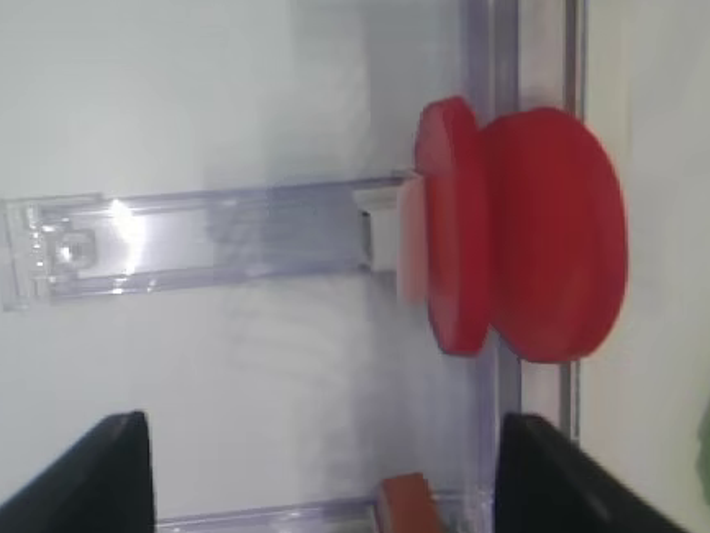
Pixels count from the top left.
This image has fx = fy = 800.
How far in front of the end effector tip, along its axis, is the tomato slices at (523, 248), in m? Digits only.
0.114
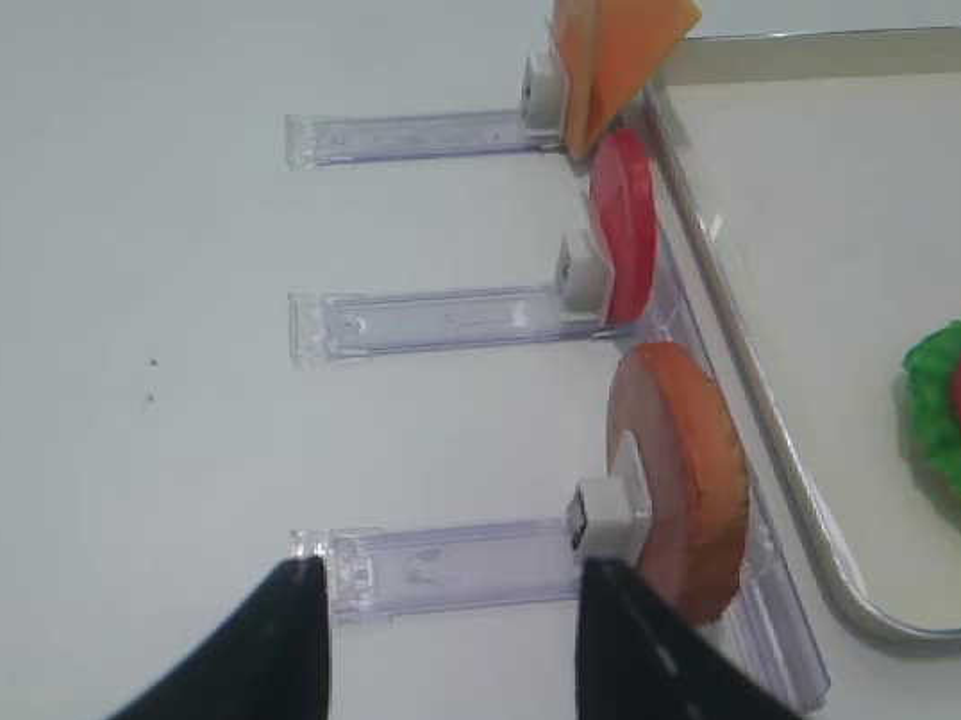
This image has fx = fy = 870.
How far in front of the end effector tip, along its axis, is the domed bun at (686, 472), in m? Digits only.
0.129
